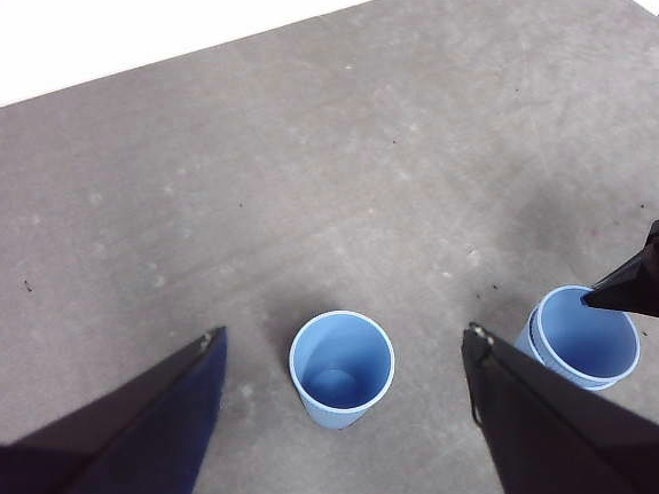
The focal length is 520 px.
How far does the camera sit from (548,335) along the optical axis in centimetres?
48.8

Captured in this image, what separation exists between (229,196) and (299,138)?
0.430 ft

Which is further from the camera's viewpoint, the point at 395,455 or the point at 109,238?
the point at 109,238

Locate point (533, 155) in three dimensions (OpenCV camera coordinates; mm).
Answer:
(278, -125, 700)

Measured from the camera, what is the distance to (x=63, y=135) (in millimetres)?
665

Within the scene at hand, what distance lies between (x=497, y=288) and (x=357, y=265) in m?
0.161

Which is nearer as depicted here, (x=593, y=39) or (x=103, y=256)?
(x=103, y=256)

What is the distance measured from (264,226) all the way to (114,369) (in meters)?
0.216

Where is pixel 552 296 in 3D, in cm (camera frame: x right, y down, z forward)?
(19.0, 4.2, 43.9)

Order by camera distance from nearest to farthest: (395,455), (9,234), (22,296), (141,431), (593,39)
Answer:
(141,431) → (395,455) → (22,296) → (9,234) → (593,39)

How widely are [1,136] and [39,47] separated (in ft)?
0.395

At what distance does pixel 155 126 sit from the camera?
68.4 centimetres

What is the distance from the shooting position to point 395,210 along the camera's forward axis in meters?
0.634

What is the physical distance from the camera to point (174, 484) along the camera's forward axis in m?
0.102

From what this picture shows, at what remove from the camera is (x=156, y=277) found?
565mm

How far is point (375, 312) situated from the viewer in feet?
1.832

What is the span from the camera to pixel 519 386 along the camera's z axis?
0.322ft

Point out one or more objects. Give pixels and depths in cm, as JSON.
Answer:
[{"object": "single cup", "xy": [340, 368], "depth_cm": 50.9}]
